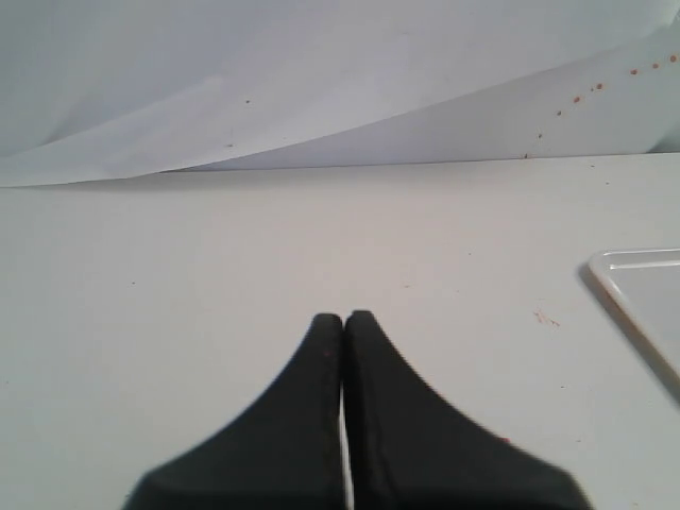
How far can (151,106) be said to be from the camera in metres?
0.627

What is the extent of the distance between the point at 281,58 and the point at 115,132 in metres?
0.228

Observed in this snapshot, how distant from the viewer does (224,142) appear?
647 millimetres

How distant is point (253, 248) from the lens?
525mm

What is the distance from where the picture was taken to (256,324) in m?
0.420

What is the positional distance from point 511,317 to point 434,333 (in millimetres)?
66

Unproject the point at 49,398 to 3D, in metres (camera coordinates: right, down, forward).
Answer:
(-0.197, 0.115, 0.362)

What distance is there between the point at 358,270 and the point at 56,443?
10.44 inches

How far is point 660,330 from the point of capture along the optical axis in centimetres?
39.2

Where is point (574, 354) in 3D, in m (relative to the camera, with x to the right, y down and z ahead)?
(0.169, 0.088, 0.378)

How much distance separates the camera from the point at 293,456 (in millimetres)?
64

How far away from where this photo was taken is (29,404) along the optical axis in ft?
1.177

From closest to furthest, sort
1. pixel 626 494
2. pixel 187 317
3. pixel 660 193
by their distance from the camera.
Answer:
pixel 626 494, pixel 187 317, pixel 660 193

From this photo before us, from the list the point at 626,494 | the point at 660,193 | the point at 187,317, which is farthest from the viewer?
the point at 660,193

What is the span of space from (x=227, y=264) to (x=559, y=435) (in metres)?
0.315

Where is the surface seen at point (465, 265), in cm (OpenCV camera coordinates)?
(11.8, 3.1, 48.3)

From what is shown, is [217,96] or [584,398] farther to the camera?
[217,96]

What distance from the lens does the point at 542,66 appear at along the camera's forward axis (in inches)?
22.47

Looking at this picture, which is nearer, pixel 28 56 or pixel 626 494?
pixel 626 494

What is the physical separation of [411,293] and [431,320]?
0.038 m

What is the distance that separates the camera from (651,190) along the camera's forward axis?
1.956 ft

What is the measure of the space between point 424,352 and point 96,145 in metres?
0.494

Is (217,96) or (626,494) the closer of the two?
(626,494)
